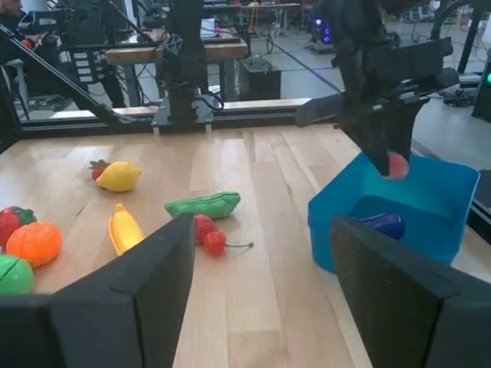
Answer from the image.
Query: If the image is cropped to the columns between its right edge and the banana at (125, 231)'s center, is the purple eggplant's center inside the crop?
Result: yes
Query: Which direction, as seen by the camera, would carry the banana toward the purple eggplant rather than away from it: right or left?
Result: right
